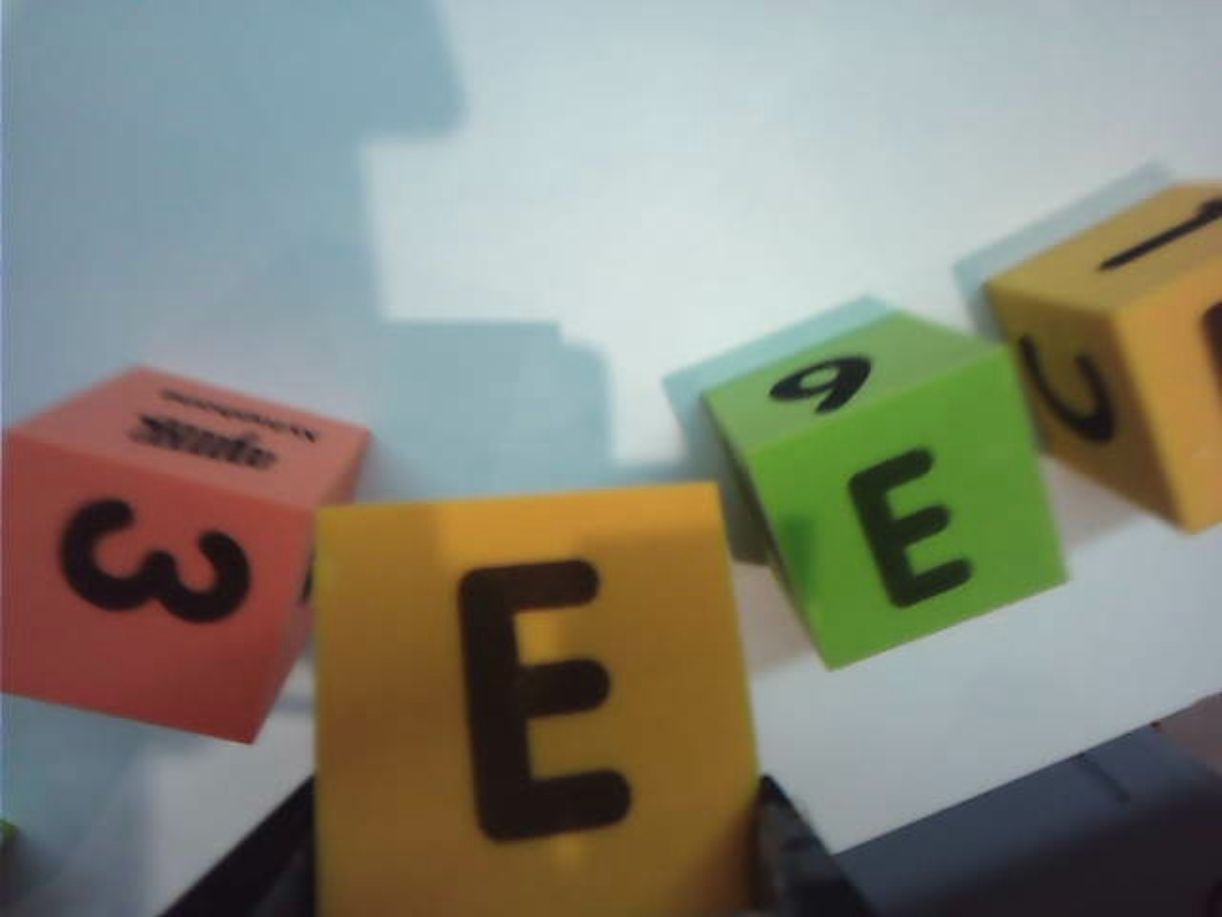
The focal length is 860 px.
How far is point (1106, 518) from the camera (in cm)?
22.2
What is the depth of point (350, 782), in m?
0.084
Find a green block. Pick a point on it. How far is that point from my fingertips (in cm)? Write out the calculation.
Where the fingertips would meet: at (542, 808), depth ≈ 9.5 cm
Green block: at (881, 444), depth ≈ 15.7 cm
Forward = object depth - fingertip depth = 15.7 - 9.5 = 6.2 cm
Right of the fingertips ≈ 5.5 cm
Down from the fingertips ≈ -4.1 cm
Distance = √(forward² + right² + down²) = √(6.2² + 5.5² + (-4.1)²) = 9.2 cm
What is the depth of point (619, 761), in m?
0.088
